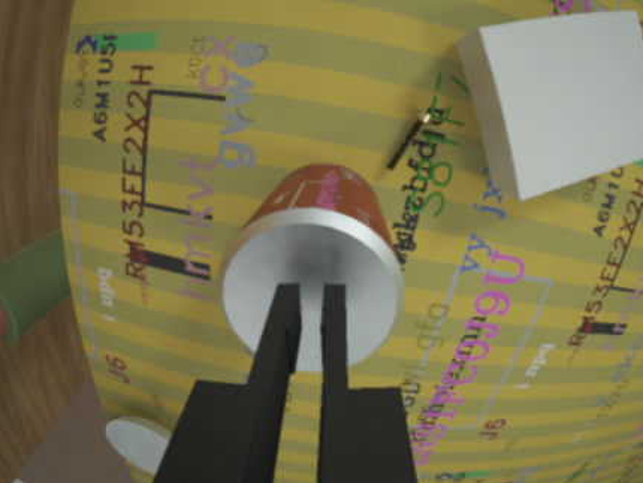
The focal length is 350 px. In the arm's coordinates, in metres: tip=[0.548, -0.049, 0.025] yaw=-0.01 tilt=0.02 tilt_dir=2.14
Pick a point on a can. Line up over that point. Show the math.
Can: at (316, 256)
Where the gripper would land: (314, 294)
Gap right in the image ≈ 0.001 m
Gap up in the image ≈ 0.015 m
Image right, in the arm's axes = (cos(yaw), sin(yaw)) = (cos(-0.01), sin(-0.01)) = (1.000, -0.010)
Image up, in the arm's axes = (-sin(yaw), cos(yaw)) = (0.010, 1.000)
Move = gap right · image right + gap up · image up = 0.001 · (1.000, -0.010) + 0.015 · (0.010, 1.000) = (0.001, 0.015) m
New position = tip + move = (0.548, -0.049) + (0.001, 0.015) = (0.549, -0.034) m
Distance to move = √(0.001² + 0.015²) = 0.015 m
Lined up already (within 0.02 m)? 0.015 < 0.02, so yes
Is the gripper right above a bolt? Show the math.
Bolt: at (410, 136)
Where the gripper would land: (314, 294)
Gap right in the image ≈ 0.050 m
Gap up in the image ≈ 0.048 m
Image right, in the arm's axes = (cos(yaw), sin(yaw)) = (cos(-0.01), sin(-0.01)) = (1.000, -0.010)
Image up, in the arm's axes = (-sin(yaw), cos(yaw)) = (0.010, 1.000)
Move = gap right · image right + gap up · image up = 0.050 · (1.000, -0.010) + 0.048 · (0.010, 1.000) = (0.050, 0.048) m
New position = tip + move = (0.548, -0.049) + (0.050, 0.048) = (0.598, -0.001) m
Distance to move = √(0.050² + 0.048²) = 0.069 m
Lined up (within 0.02 m)? 0.069 ≥ 0.02, so no
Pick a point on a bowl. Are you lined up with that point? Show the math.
Bowl: at (139, 440)
Where the gripper would land: (314, 294)
Gap right in the image ≈ -0.239 m
Gap up in the image ≈ -0.288 m
Image right, in the arm's axes = (cos(yaw), sin(yaw)) = (cos(-0.01), sin(-0.01)) = (1.000, -0.010)
Image up, in the arm's axes = (-sin(yaw), cos(yaw)) = (0.010, 1.000)
Move = gap right · image right + gap up · image up = -0.239 · (1.000, -0.010) + (-0.288) · (0.010, 1.000) = (-0.242, -0.286) m
New position = tip + move = (0.548, -0.049) + (-0.242, -0.286) = (0.306, -0.335) m
Distance to move = √((-0.242)² + (-0.286)²) = 0.375 m
Lined up (within 0.02 m)? 0.375 ≥ 0.02, so no
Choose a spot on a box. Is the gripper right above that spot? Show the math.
Box: at (561, 97)
Where the gripper would land: (314, 294)
Gap right in the image ≈ 0.132 m
Gap up in the image ≈ 0.080 m
Image right, in the arm's axes = (cos(yaw), sin(yaw)) = (cos(-0.01), sin(-0.01)) = (1.000, -0.010)
Image up, in the arm's axes = (-sin(yaw), cos(yaw)) = (0.010, 1.000)
Move = gap right · image right + gap up · image up = 0.132 · (1.000, -0.010) + 0.080 · (0.010, 1.000) = (0.133, 0.079) m
New position = tip + move = (0.548, -0.049) + (0.133, 0.079) = (0.681, 0.030) m
Distance to move = √(0.133² + 0.079²) = 0.155 m
Lined up (within 0.02 m)? 0.155 ≥ 0.02, so no
